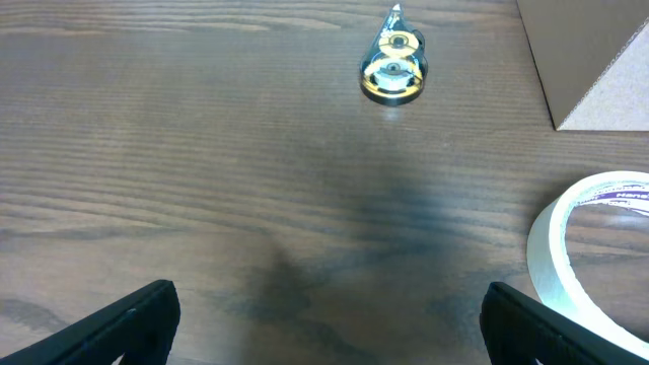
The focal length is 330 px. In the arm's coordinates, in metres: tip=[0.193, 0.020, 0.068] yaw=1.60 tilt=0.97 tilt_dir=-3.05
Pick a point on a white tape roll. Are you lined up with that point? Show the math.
White tape roll: pixel (619, 188)
Spot straight below the gripper: (339, 327)
Error right in the picture ≈ 0.145 m
Error up in the picture ≈ 0.064 m
Picture right, in the arm's axes = (cos(yaw), sin(yaw)) = (cos(1.60), sin(1.60)) = (-0.029, 1.000)
Picture up, in the arm's axes = (-sin(yaw), cos(yaw)) = (-1.000, -0.029)
Move = error right × picture right + error up × picture up = 0.145 × (-0.029, 1.000) + 0.064 × (-1.000, -0.029) = (-0.068, 0.143) m
New position = tip + move = (0.193, 0.020) + (-0.068, 0.143) = (0.125, 0.163) m
Distance to move = √((-0.068)² + 0.143²) = 0.158 m
Lined up (within 0.02 m)? 0.158 ≥ 0.02, so no
